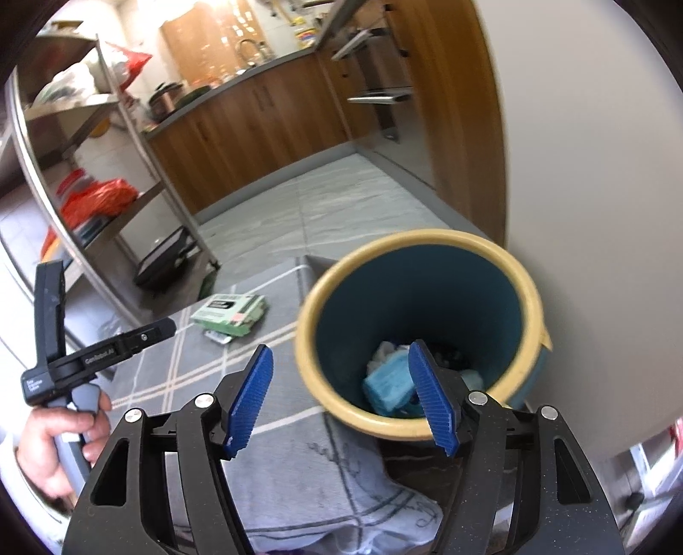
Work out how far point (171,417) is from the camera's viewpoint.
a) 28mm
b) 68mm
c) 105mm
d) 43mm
b) 68mm
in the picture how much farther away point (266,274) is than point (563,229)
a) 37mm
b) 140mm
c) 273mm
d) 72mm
c) 273mm
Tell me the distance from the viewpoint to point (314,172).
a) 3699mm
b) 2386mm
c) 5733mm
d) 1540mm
d) 1540mm
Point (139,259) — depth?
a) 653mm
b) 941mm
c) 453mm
b) 941mm
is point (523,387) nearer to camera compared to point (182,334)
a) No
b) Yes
b) Yes
